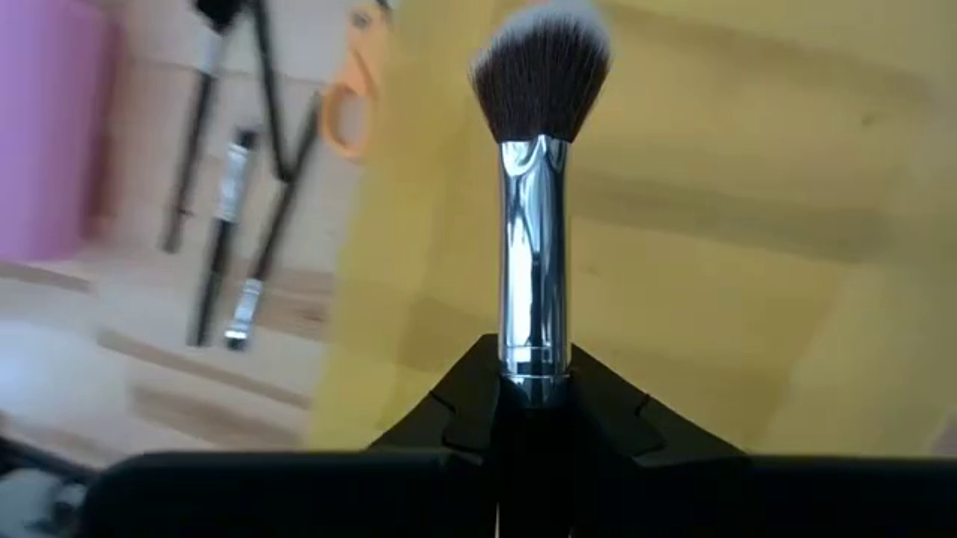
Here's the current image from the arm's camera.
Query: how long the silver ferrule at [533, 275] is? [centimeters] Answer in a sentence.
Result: The real-world length of the silver ferrule at [533, 275] comes to approximately 4.5 centimeters.
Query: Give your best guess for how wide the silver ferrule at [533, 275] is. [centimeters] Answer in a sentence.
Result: The true width of the silver ferrule at [533, 275] is 1.2 centimeters.
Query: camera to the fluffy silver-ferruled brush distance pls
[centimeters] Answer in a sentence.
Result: The depth of the fluffy silver-ferruled brush is 8.2 centimeters.
